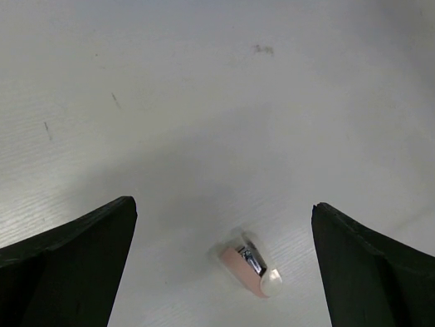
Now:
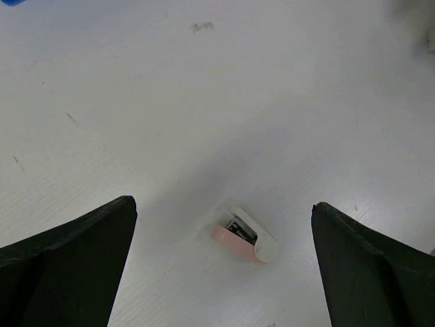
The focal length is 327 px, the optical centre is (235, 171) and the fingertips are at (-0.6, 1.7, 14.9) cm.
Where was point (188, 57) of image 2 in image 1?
[242, 75]
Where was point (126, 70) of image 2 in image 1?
[181, 69]
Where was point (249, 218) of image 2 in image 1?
[261, 248]
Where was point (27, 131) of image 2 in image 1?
[66, 100]
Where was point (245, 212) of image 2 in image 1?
[258, 241]
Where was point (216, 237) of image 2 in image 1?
[224, 259]
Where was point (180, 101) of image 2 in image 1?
[224, 115]
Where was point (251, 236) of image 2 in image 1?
[260, 267]
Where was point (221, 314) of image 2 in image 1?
out of view
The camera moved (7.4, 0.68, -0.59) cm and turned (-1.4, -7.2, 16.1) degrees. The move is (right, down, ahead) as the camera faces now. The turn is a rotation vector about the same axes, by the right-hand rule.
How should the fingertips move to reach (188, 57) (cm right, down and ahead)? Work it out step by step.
Match in image 1: (242, 75)
Lens distortion: small
With the camera's turn undone = (242, 75) rotated by (1.4, 7.2, -16.1) degrees = (255, 62)
Parallax in x = 255 - 188 = 67 px
Pixels from centre = 255 - 235 = 20 px
Depth = (focal length × move right - pixels from centre × move ahead) / parallax = (327 × 7.4 - 20 × (-0.59)) / 67 = (2419.8 - (-11.8)) / 67 = 2431.6 / 67 = 36.3 cm
Right of the camera = (x - centre x) × depth / focal length = (188 - 235) × 36.3 / 327 = -5.2 cm
Down from the camera = (y - centre y) × depth / focal length = (57 - 171) × 36.3 / 327 = -12.7 cm
Offset = (right, down, depth) - fingertips = (-5.2, -12.7, 36.3) - (-0.6, 1.7, 14.9) = (-4.6, -14.4, 21.4) cm
Would closing now pinch that exact spot? no
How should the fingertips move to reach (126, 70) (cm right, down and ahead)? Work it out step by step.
Match in image 1: (181, 69)
Lens distortion: small
With the camera's turn undone = (181, 69) rotated by (1.4, 7.2, -16.1) degrees = (195, 75)
Parallax in x = 195 - 126 = 69 px
Pixels from centre = 195 - 235 = -40 px
Depth = (focal length × move right - pixels from centre × move ahead) / parallax = (327 × 7.4 - (-40) × (-0.59)) / 69 = (2419.8 - 23.6) / 69 = 2396.2 / 69 = 34.7 cm
Right of the camera = (x - centre x) × depth / focal length = (126 - 235) × 34.7 / 327 = -11.6 cm
Down from the camera = (y - centre y) × depth / focal length = (70 - 171) × 34.7 / 327 = -10.7 cm
Offset = (right, down, depth) - fingertips = (-11.6, -10.7, 34.7) - (-0.6, 1.7, 14.9) = (-11.0, -12.4, 19.8) cm
Would closing now pinch that exact spot? no
